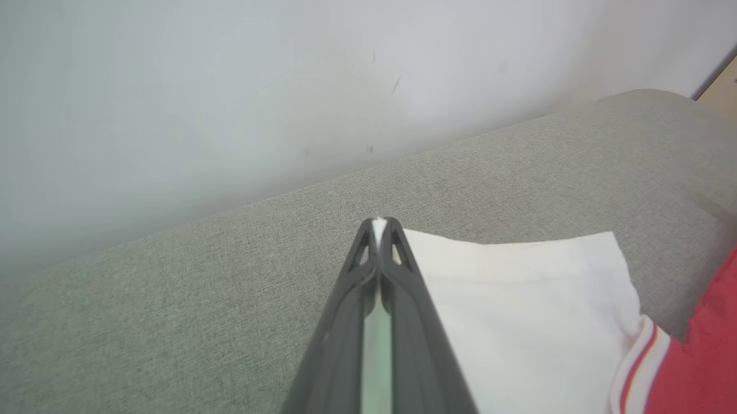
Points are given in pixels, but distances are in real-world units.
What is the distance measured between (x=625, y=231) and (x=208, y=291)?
1.059ft

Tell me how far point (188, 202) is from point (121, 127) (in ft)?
0.326

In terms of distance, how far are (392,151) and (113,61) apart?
1.021 feet

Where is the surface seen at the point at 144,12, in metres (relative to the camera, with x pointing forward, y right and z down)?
(0.210, -0.163, -0.141)

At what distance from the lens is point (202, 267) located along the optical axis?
0.189 meters

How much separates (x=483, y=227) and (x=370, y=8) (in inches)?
9.13

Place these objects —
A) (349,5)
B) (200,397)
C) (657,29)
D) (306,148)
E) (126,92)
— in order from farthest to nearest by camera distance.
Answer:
(657,29), (306,148), (349,5), (126,92), (200,397)

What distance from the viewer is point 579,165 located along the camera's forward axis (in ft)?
0.935

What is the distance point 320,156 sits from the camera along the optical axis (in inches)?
14.66

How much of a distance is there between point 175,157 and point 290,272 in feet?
0.634

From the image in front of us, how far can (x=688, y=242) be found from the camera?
0.760ft

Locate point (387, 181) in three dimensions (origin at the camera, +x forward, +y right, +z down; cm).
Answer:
(26.4, 1.7, -2.2)

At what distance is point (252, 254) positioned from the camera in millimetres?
199

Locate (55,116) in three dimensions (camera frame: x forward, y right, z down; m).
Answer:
(0.221, -0.245, -0.072)

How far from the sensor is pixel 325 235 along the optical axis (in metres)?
0.216

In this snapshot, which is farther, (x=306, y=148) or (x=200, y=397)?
(x=306, y=148)

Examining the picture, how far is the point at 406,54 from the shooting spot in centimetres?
33.6

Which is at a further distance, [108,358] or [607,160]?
[607,160]

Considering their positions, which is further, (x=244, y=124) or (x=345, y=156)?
(x=345, y=156)

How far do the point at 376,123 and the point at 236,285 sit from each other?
271 millimetres

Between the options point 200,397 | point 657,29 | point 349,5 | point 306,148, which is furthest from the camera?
point 657,29

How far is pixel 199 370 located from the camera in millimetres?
141

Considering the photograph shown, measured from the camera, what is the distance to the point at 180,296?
0.172 m
